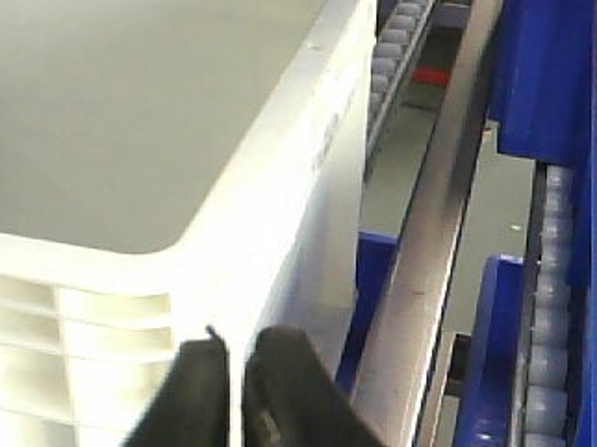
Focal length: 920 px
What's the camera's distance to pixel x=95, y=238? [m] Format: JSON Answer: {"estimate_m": 0.507}
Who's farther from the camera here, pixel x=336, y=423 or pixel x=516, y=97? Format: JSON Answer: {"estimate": "pixel x=516, y=97"}
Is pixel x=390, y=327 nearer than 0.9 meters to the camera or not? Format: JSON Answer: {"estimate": true}
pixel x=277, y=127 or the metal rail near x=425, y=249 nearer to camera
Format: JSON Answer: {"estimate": "pixel x=277, y=127"}
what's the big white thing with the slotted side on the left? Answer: A white crate or bin
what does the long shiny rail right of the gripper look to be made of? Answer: Metal
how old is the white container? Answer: Can't tell from the photo
